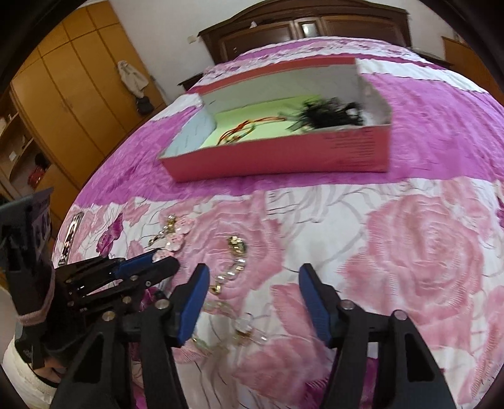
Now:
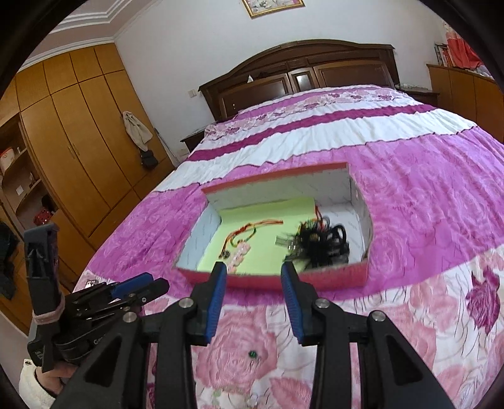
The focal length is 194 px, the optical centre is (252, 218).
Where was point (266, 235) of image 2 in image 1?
[265, 129]
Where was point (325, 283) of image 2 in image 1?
[341, 156]
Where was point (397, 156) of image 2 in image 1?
[406, 84]
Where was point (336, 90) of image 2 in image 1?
[344, 39]
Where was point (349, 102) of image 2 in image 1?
[356, 49]
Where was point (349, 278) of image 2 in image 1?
[370, 154]
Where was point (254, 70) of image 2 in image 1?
[258, 17]
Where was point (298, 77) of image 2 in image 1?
[304, 25]
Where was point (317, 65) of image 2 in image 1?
[325, 16]
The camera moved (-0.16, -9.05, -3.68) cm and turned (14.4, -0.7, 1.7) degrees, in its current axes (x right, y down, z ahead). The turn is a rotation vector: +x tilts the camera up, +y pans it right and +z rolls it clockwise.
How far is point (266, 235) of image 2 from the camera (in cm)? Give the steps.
Match in image 1: (265, 129)
Lens distortion: too large to triangulate
Estimated depth ≈ 32.2 cm
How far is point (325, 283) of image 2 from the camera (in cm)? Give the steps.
Match in image 1: (341, 156)
Lens distortion: too large to triangulate
Estimated depth ≈ 19.8 cm
